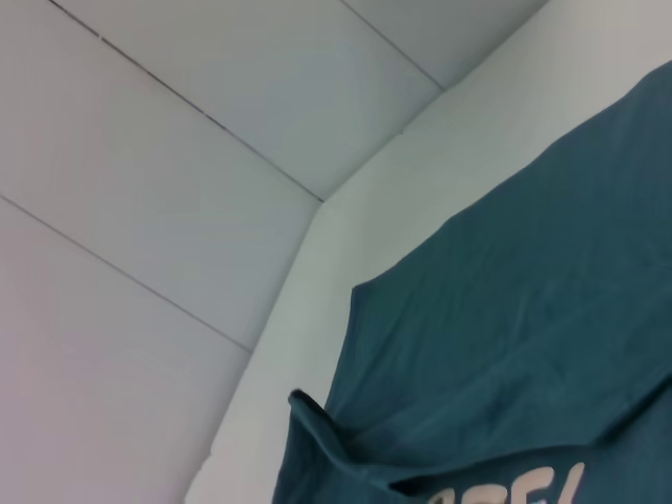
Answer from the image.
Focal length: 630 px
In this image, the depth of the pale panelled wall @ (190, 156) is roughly 1178mm.
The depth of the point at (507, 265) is 557mm.
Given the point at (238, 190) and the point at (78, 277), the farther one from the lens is the point at (238, 190).
